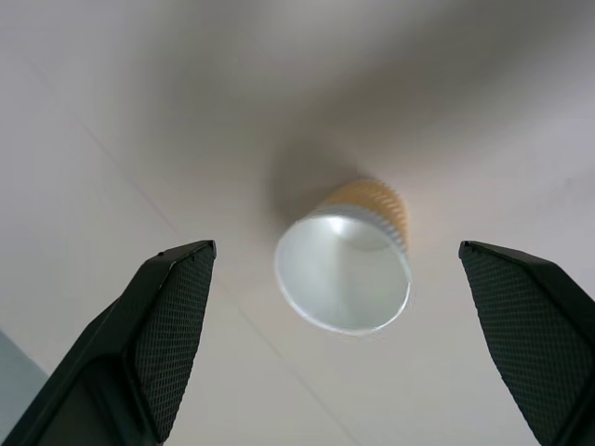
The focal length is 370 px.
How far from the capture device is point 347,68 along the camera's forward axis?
230mm

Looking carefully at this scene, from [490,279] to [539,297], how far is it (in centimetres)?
2.0

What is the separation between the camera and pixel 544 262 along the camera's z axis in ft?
0.254

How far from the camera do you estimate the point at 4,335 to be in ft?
1.755

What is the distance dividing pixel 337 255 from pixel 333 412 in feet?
0.719

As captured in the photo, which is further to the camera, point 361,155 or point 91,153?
point 91,153

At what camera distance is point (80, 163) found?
0.335 m

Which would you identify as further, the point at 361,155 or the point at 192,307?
the point at 361,155

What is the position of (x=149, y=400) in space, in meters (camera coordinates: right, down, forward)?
(-0.026, 0.031, 0.063)

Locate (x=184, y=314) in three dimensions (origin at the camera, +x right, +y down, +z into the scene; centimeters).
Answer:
(-2.4, 2.0, 7.9)

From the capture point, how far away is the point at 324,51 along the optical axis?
0.754ft

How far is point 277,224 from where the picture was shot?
297mm

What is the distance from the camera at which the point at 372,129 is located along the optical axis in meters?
0.241

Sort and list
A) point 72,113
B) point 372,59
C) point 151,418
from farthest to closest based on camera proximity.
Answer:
1. point 72,113
2. point 372,59
3. point 151,418

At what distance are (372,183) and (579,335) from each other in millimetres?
191

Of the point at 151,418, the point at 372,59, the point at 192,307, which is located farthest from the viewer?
the point at 372,59

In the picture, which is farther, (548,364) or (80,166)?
(80,166)

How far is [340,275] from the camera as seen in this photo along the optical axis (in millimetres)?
238

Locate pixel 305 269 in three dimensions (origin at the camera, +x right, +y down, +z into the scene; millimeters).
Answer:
(5, 28, 223)

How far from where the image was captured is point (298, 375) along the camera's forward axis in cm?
37.3

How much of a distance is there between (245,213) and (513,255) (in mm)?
237
